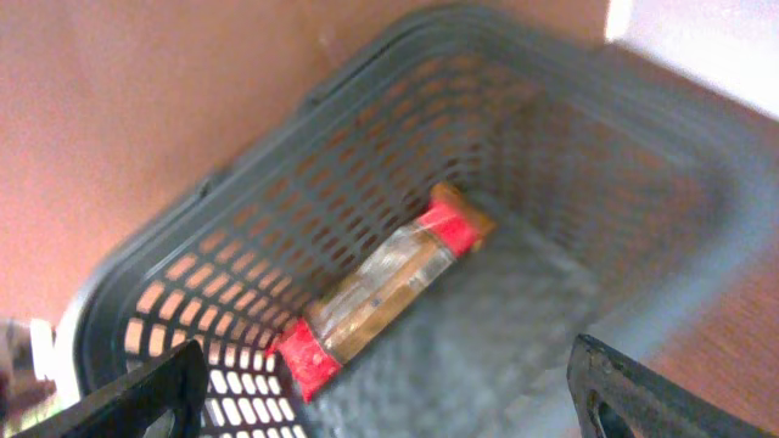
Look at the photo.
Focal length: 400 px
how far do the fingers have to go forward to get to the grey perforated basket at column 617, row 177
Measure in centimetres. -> 22.1 centimetres forward.
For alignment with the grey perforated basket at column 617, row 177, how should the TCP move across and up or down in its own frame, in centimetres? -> Shift 17.8 centimetres right and 3.3 centimetres down.
